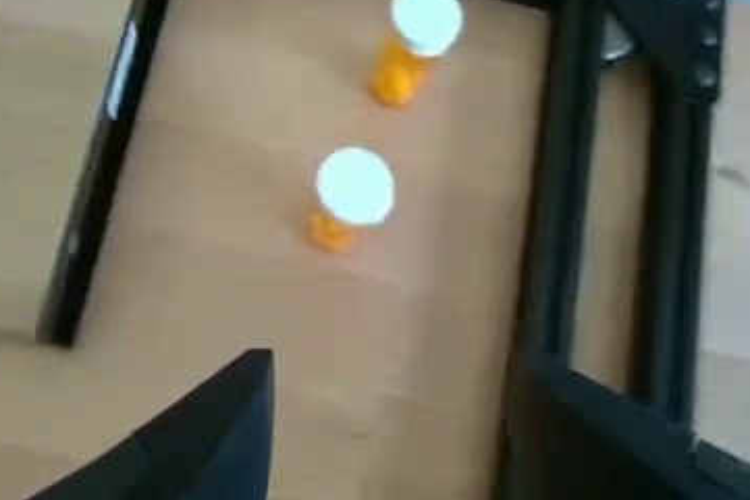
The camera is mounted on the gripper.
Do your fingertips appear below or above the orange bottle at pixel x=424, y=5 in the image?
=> below
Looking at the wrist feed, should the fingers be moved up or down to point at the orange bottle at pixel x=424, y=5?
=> up
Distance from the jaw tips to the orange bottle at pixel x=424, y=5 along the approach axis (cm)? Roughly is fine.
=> 17 cm
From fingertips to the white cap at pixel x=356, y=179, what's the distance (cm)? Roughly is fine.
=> 13 cm
